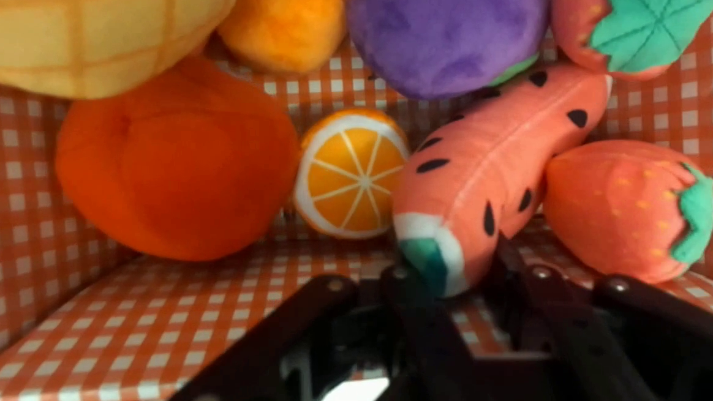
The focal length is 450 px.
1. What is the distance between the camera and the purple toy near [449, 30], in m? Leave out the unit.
0.16
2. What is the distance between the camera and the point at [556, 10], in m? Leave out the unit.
0.16
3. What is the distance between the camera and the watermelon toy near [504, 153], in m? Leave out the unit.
0.16
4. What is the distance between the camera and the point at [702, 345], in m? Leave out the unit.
0.10
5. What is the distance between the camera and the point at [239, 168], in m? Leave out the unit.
0.15
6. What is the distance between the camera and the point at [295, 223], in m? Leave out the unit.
0.22
